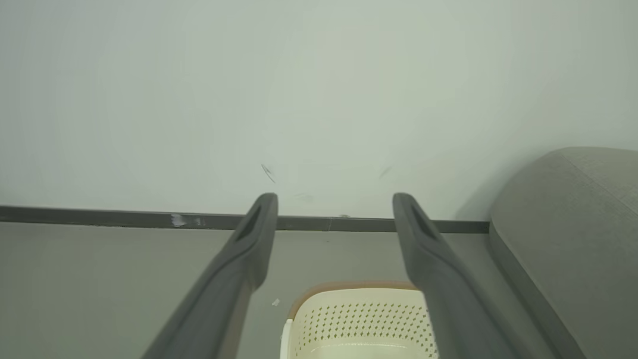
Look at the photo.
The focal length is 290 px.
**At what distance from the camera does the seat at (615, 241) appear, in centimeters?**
~40.8 centimeters

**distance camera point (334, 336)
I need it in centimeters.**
~49.7 centimeters

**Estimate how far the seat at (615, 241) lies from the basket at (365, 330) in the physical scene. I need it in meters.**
~0.420 meters

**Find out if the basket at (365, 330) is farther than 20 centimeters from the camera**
Yes

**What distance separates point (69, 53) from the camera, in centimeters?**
~42.2 centimeters

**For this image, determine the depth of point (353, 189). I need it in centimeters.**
~64.6 centimeters

